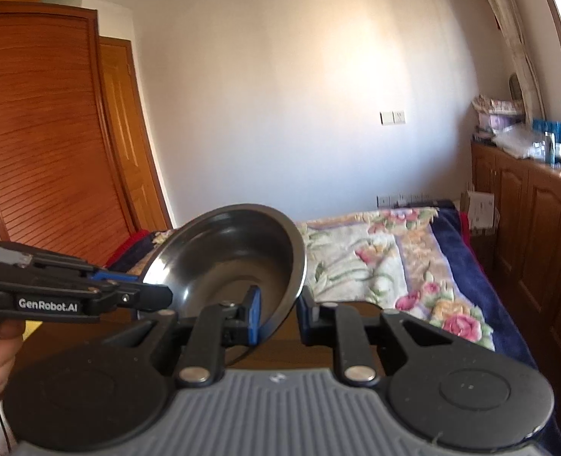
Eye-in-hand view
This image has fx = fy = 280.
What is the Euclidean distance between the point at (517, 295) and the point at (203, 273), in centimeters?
They're about 163.6 centimeters apart.
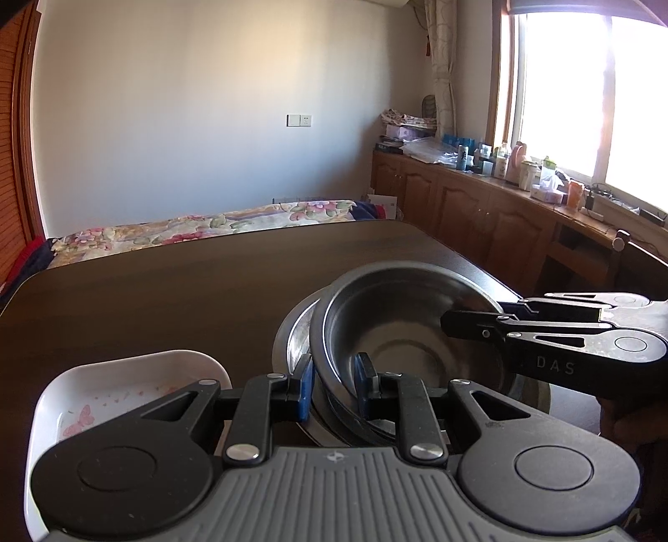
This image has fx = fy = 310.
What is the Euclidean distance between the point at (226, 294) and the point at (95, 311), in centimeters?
They're about 15.7 centimeters apart.
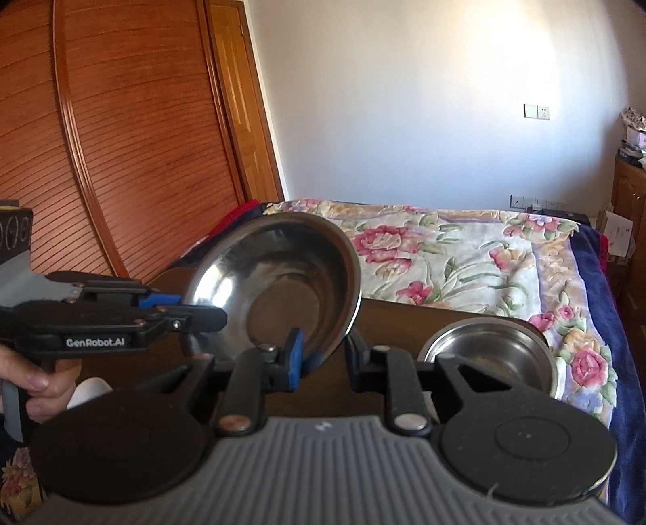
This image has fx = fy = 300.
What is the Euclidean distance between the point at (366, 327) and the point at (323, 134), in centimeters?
They're about 202.1 centimeters apart.
